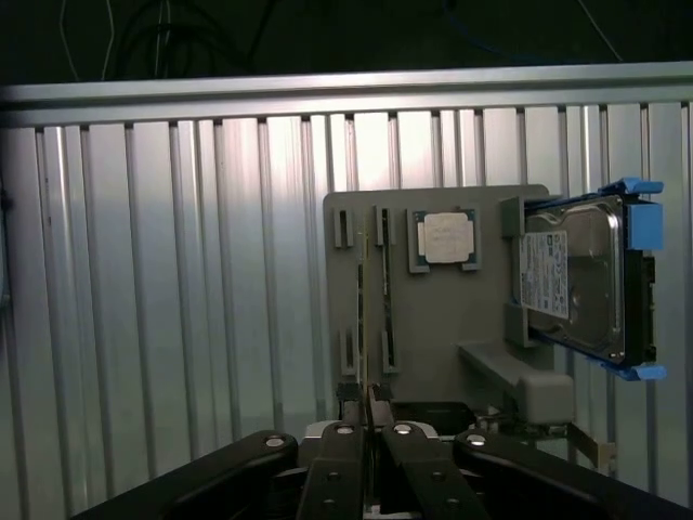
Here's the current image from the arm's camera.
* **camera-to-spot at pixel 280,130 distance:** 38.9 cm
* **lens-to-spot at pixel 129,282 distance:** 38.7 cm
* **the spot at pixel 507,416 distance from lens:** 34.3 cm
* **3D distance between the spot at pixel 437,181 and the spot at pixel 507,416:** 21.1 cm
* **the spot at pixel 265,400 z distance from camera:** 39.4 cm
